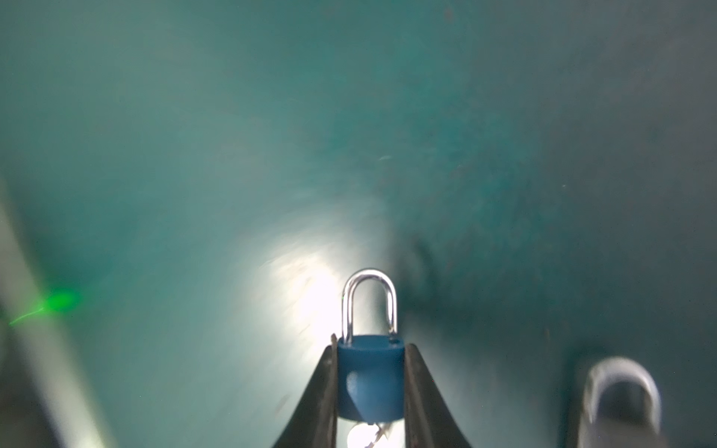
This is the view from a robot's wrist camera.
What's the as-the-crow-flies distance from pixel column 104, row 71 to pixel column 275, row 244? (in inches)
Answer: around 6.5 inches
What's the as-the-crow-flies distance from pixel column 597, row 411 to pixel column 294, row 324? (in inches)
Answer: around 5.8 inches
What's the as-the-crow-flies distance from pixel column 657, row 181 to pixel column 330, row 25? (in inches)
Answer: around 6.9 inches
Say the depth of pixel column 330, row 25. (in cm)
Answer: around 14.0 centimeters
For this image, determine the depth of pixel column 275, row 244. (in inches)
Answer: around 5.6 inches
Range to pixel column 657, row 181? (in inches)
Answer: around 4.4 inches
